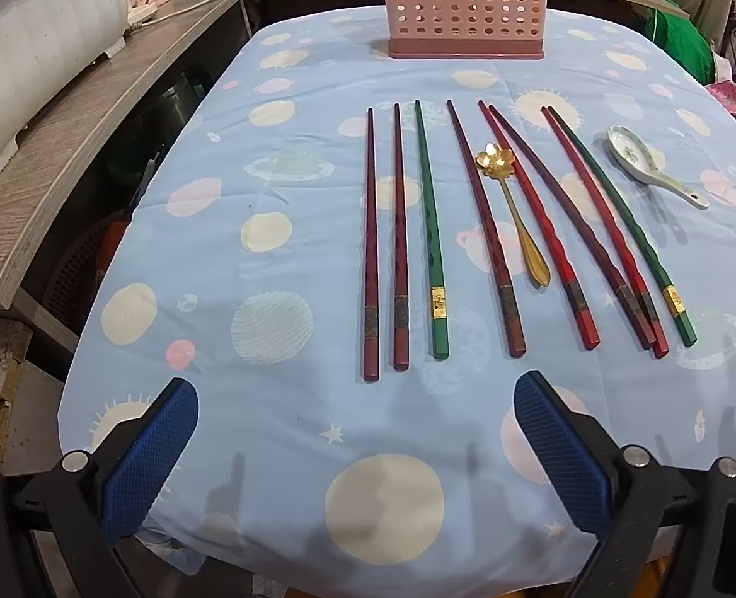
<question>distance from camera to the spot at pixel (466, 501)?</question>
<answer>About 0.153 m from the camera.</answer>
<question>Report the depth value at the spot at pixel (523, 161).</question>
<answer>Roughly 0.262 m.</answer>
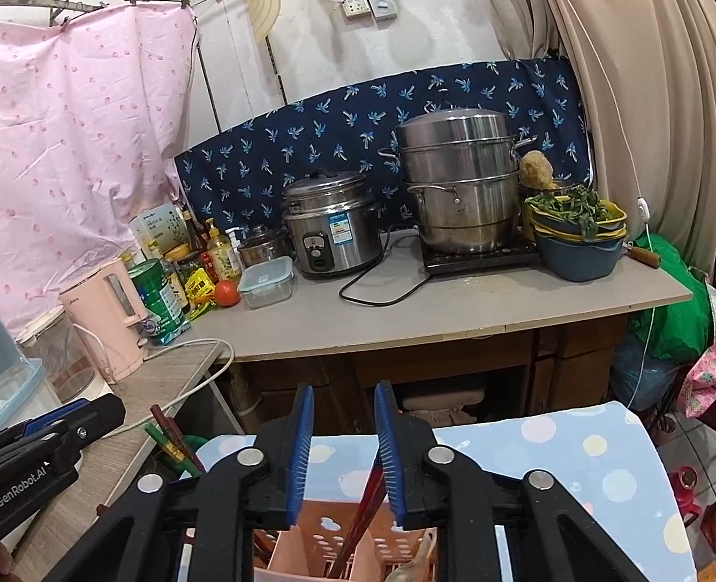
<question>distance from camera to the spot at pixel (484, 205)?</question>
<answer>About 0.676 m from the camera.</answer>
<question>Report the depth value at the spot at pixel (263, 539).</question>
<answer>Roughly 0.227 m.</answer>
